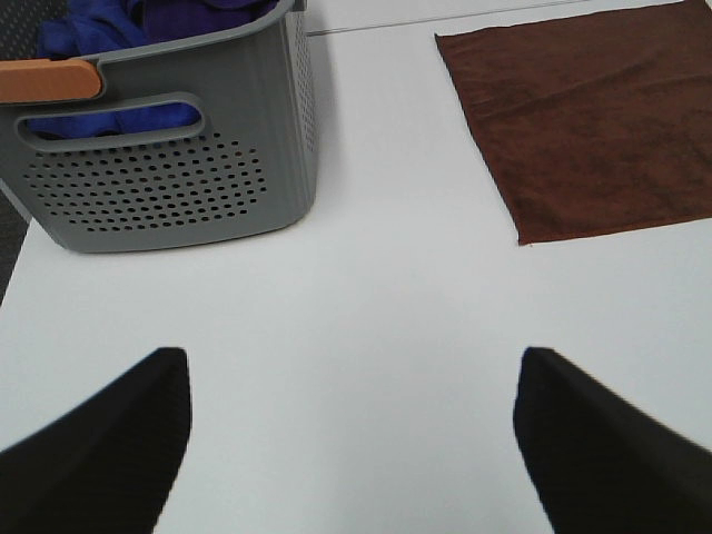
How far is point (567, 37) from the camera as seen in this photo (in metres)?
0.640

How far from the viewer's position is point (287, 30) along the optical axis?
35.7 cm

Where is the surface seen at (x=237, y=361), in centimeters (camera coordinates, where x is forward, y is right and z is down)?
(40.9, -8.6, 8.8)

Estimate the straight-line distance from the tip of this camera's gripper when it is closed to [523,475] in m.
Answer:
0.272

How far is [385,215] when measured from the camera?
48.9 cm

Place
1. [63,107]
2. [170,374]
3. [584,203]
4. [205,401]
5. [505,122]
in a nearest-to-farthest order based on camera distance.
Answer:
[170,374] → [63,107] → [205,401] → [584,203] → [505,122]

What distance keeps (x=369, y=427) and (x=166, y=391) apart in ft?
0.937

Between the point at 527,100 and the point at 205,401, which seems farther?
the point at 527,100

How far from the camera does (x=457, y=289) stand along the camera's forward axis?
0.434m

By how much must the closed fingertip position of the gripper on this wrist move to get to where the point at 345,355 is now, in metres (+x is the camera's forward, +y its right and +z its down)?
(0.284, -0.006, 0.052)

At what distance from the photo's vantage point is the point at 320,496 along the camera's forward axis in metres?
0.345

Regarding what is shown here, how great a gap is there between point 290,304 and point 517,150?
0.264 m

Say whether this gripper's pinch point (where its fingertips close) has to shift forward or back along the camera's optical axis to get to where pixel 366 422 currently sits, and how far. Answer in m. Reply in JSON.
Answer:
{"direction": "forward", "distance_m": 0.252}

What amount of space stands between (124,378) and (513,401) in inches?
12.74

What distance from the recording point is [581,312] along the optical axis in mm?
414

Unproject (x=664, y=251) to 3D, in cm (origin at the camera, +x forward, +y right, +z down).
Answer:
(44.2, 24.8, 0.7)

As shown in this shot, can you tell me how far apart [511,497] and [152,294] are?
307 millimetres

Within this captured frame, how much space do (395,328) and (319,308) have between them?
0.062 m

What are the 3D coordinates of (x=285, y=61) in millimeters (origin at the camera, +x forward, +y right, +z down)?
(368, -46, -121)

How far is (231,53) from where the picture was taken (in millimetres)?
338

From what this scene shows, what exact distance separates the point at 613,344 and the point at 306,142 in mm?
280

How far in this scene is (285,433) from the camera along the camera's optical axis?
372mm

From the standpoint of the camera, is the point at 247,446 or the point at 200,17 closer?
the point at 247,446

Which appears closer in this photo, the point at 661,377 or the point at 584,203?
the point at 661,377

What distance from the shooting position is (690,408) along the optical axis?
0.363 metres

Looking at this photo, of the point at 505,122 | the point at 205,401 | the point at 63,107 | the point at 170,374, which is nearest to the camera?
the point at 170,374

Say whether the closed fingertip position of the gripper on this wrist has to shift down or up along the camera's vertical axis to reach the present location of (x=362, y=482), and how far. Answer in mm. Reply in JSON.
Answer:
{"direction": "down", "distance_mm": 119}
